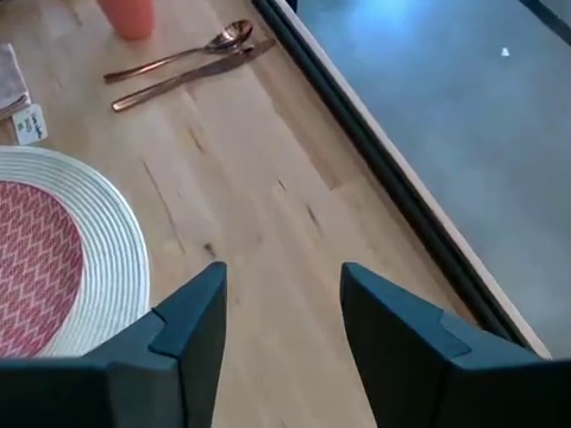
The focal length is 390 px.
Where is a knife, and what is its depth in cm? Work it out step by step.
Location: (242, 57)
Opposite edges: (113, 109), (275, 43)
Apparent size = √((275 - 113)² + (109 - 43)²) = 175 px
Physical size ≈ 22.9 cm
Depth = focal length × physical size / apparent size = 390 × 22.9 / 175 = 51.0 cm
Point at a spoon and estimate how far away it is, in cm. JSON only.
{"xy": [236, 33], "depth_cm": 52.2}
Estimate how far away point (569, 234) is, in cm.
125.4
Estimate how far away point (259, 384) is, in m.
0.36
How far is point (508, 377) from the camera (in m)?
0.05
